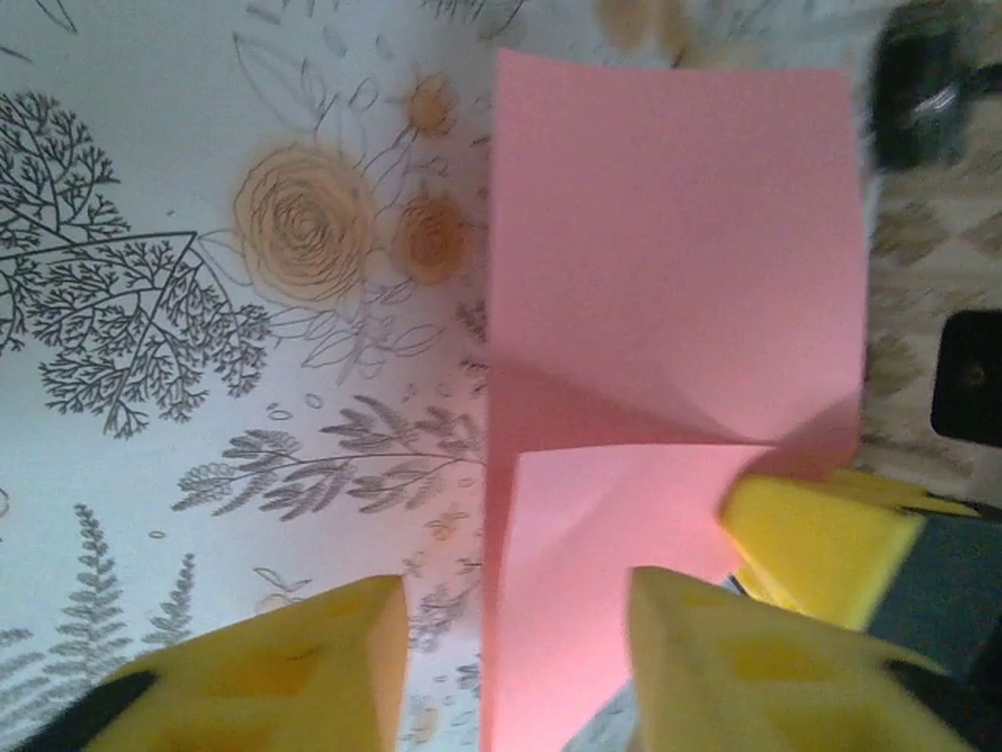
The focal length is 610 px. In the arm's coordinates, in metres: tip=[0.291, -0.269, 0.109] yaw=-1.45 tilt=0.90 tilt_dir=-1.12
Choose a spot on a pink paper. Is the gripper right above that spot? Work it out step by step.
Pink paper: at (680, 243)
Spot straight below the gripper: (234, 471)
Error right in the image: about 0.078 m
Error up in the image: about 0.054 m
Image right, in the arm's axes = (cos(yaw), sin(yaw)) = (cos(-1.45), sin(-1.45)) = (0.121, -0.993)
Image up, in the arm's axes = (-sin(yaw), cos(yaw)) = (0.993, 0.121)
Move = error right * image right + error up * image up = 0.078 * (0.121, -0.993) + 0.054 * (0.993, 0.121) = (0.063, -0.071) m
New position = tip + move = (0.291, -0.269) + (0.063, -0.071) = (0.354, -0.340) m
Distance to move = sqrt(0.063^2 + (-0.071)^2) = 0.095 m
Lined up (within 0.02 m)? 0.095 >= 0.02, so no
